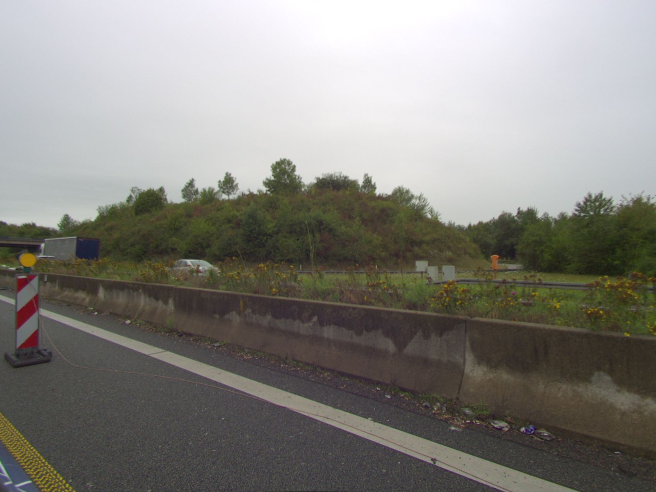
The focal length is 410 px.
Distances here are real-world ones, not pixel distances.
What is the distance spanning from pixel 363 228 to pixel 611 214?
33092mm

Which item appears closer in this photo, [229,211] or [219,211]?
[229,211]

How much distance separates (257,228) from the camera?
5740 centimetres

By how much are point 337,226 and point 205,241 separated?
64.6 feet

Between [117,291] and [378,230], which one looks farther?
[378,230]

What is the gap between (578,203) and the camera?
38.1m

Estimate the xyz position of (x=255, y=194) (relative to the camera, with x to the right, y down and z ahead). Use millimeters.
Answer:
(-13335, -9087, 74609)

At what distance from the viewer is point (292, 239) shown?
57822mm

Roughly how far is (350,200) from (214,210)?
24.2m

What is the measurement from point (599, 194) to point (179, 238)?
182 ft

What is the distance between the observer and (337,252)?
2233 inches

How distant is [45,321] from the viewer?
8.97m

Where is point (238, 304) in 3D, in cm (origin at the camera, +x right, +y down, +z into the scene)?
(-141, 90, 639)

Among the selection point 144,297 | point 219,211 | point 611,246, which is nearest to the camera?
point 144,297

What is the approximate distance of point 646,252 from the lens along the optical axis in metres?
31.7

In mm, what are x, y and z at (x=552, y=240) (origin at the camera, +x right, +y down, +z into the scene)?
(24213, -555, 45148)

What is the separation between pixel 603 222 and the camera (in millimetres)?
35641

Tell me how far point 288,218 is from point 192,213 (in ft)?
78.9

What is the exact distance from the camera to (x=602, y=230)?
1397 inches

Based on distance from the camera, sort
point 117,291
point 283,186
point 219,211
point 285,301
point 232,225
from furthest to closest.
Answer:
point 283,186 > point 219,211 > point 232,225 > point 117,291 > point 285,301

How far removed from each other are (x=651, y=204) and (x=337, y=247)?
112 feet

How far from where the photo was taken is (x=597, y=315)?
3671mm

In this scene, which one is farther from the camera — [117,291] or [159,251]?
[159,251]
